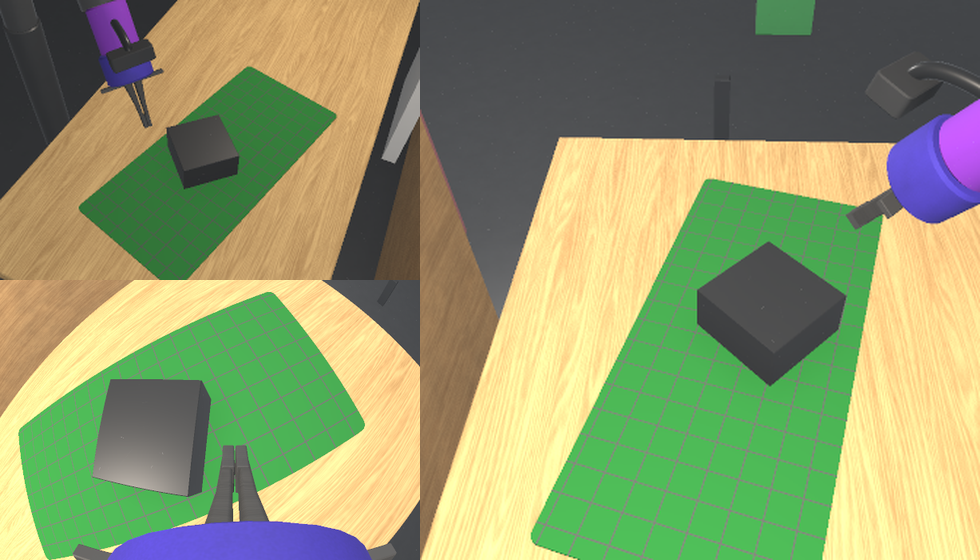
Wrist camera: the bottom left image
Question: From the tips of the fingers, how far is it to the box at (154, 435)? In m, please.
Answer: 0.100 meters.

